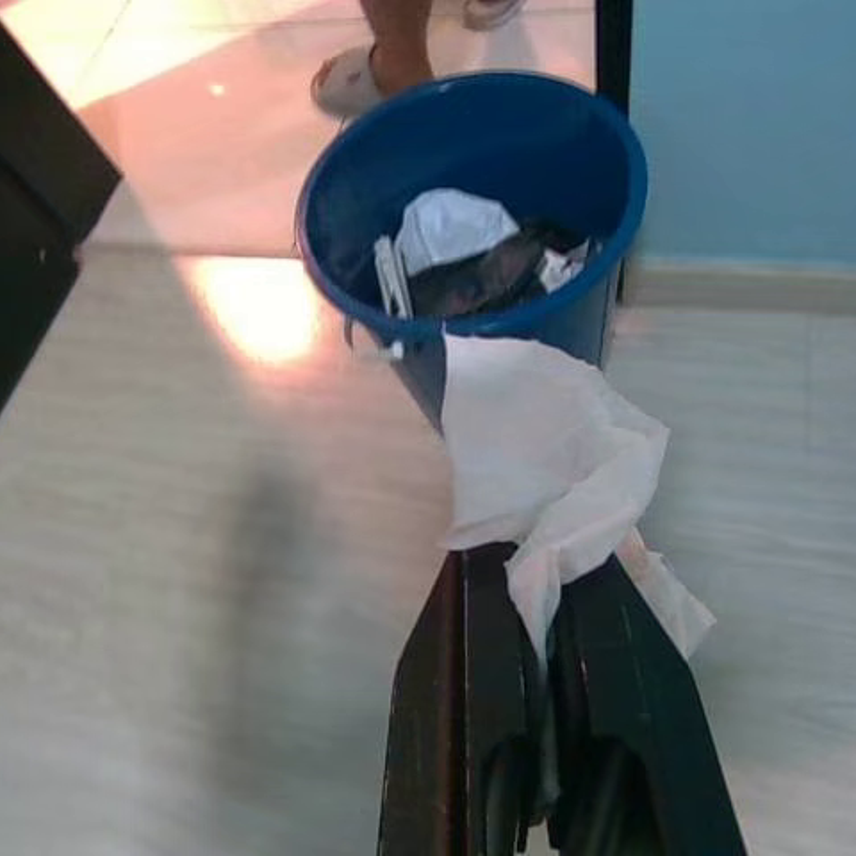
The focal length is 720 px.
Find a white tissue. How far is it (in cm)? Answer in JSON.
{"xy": [448, 223], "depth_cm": 70.5}
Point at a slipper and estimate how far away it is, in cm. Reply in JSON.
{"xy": [345, 90], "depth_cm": 103.1}
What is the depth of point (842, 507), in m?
0.66
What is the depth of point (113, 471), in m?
0.86
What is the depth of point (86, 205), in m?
1.03
